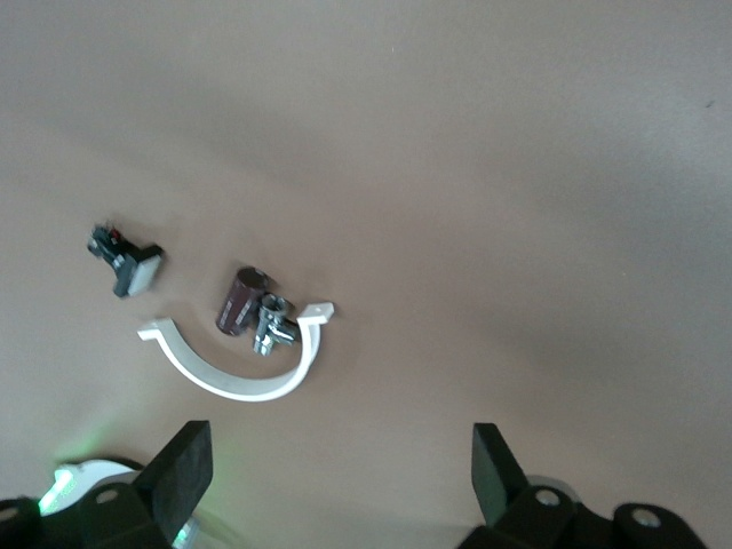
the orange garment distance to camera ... No orange garment in this image.
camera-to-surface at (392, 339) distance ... 40.3 cm.
